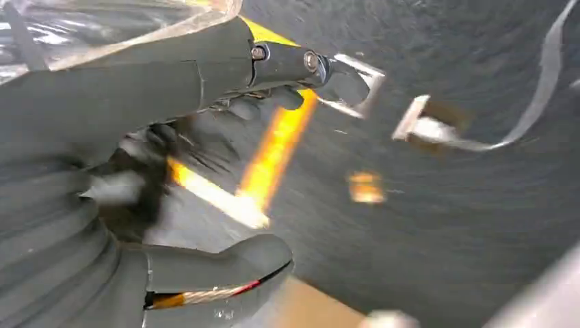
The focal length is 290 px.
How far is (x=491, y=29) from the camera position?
0.32 metres

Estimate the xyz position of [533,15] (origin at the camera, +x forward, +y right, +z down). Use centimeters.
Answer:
(31.1, 25.6, -16.2)

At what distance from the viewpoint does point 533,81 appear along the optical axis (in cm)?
32.9

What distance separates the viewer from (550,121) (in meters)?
0.34

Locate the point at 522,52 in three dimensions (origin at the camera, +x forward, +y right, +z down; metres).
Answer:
(0.322, 0.253, -0.126)

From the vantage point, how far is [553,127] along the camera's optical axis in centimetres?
33.9

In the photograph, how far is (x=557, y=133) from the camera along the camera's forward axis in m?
0.34

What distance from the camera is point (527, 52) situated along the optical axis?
0.32 m

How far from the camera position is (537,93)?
332 mm

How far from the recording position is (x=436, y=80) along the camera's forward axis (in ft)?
1.13

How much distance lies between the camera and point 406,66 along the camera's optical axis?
0.35 m
